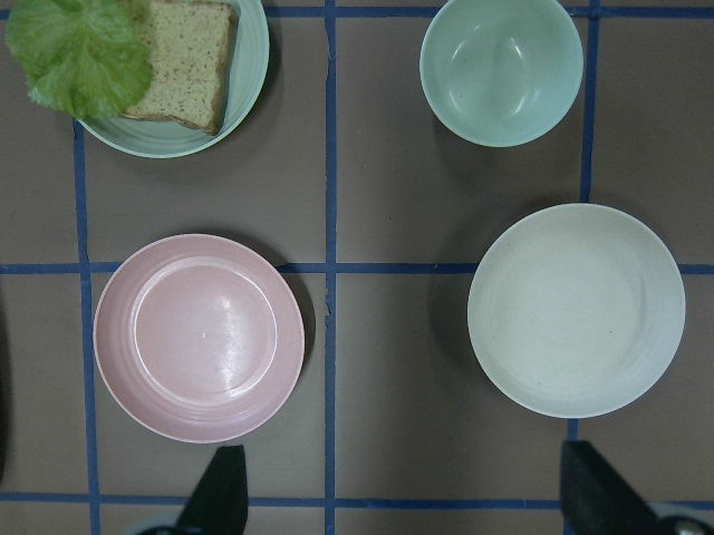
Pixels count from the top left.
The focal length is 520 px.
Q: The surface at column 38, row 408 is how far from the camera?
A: 0.528m
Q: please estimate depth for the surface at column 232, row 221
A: 0.508m
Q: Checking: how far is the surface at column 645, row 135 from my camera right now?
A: 0.490m
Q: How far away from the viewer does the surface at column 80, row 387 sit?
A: 0.526m
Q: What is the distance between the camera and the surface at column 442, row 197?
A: 0.500m
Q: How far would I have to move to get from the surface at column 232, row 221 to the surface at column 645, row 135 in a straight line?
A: 0.404m
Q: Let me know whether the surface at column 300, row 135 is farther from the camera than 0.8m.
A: No
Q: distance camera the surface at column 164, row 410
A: 0.526m
